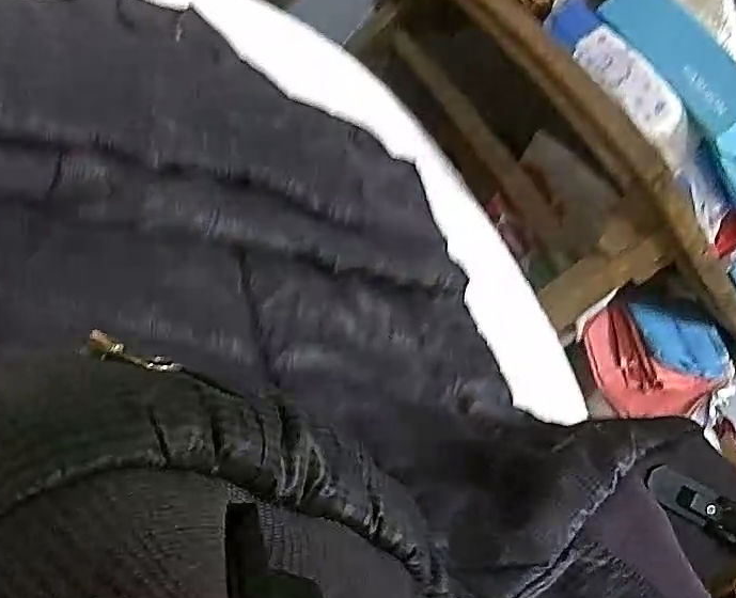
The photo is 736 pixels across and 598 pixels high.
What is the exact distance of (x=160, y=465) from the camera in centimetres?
11.8

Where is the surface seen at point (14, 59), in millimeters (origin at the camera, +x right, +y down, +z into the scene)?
(-203, -151, 335)

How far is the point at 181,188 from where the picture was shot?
369 mm

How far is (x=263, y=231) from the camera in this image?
406 millimetres

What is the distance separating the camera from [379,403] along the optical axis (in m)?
0.404

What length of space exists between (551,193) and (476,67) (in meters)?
0.327

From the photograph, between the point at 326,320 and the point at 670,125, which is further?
the point at 670,125

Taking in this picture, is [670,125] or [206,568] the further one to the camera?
[670,125]

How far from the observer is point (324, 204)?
1.516ft

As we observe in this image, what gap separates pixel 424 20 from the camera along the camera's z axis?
1.356 m

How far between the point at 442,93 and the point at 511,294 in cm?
61.6

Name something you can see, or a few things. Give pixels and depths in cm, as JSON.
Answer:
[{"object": "wooden shelf", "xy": [567, 69], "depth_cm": 84.5}, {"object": "dark quilted jacket", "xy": [151, 262], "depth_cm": 33.4}, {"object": "ribbed knit cuff", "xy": [108, 582], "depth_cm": 9.0}]

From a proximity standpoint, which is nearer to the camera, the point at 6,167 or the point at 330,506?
the point at 330,506

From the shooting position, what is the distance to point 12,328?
0.815 feet

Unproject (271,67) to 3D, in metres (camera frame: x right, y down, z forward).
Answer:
(-0.100, -0.267, 0.719)

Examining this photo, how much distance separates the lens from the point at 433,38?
1.349 meters

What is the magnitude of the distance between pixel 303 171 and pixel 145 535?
396 mm

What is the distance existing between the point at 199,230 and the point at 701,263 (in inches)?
36.33
